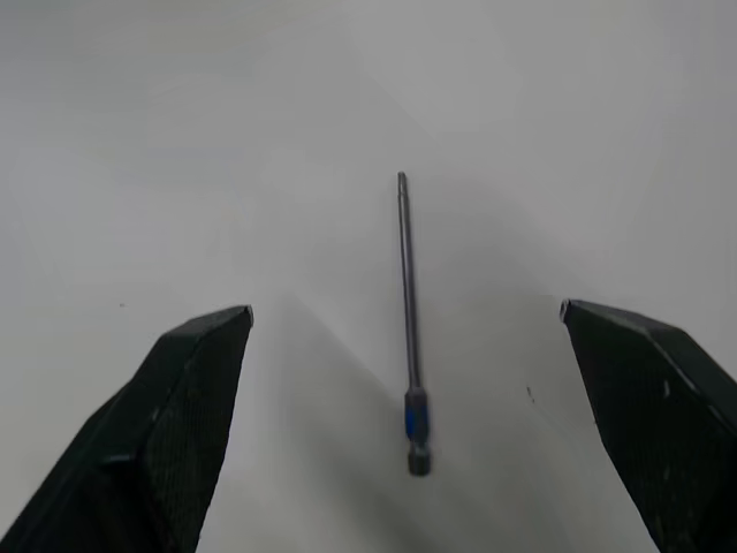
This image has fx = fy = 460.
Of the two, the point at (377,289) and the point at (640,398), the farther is the point at (377,289).
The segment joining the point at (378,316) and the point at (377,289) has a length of 0.9 cm.
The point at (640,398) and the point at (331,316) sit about 9.6 cm from each other.
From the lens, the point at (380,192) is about 15.8 cm away.
